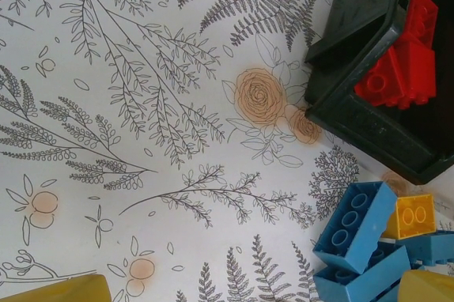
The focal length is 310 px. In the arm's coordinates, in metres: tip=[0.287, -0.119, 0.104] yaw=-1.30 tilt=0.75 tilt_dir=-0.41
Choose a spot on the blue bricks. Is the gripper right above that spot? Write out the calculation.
Blue bricks: pixel (360, 246)
Spot straight below the gripper: (171, 251)
Gap right in the picture: about 0.113 m
Gap up in the picture: about -0.002 m
Picture right, in the arm's axes = (cos(yaw), sin(yaw)) = (cos(-1.30), sin(-1.30)) = (0.267, -0.964)
Picture up, in the arm's axes = (-sin(yaw), cos(yaw)) = (0.964, 0.267)
Move = gap right * picture right + gap up * picture up = 0.113 * (0.267, -0.964) + (-0.002) * (0.964, 0.267) = (0.028, -0.109) m
New position = tip + move = (0.287, -0.119) + (0.028, -0.109) = (0.315, -0.228) m
Length of the move = sqrt(0.028^2 + (-0.109)^2) = 0.113 m
Lined up (within 0.02 m)? 0.113 >= 0.02, so no
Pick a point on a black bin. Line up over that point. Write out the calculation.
Black bin: pixel (372, 123)
Spot straight below the gripper: (171, 251)
Gap right in the picture: about 0.119 m
Gap up in the picture: about 0.077 m
Picture right, in the arm's axes = (cos(yaw), sin(yaw)) = (cos(-1.30), sin(-1.30)) = (0.267, -0.964)
Picture up, in the arm's axes = (-sin(yaw), cos(yaw)) = (0.964, 0.267)
Move = gap right * picture right + gap up * picture up = 0.119 * (0.267, -0.964) + 0.077 * (0.964, 0.267) = (0.106, -0.094) m
New position = tip + move = (0.287, -0.119) + (0.106, -0.094) = (0.393, -0.213) m
Length of the move = sqrt(0.106^2 + (-0.094)^2) = 0.142 m
Lined up to begin with (within 0.02 m)? 0.142 >= 0.02, so no
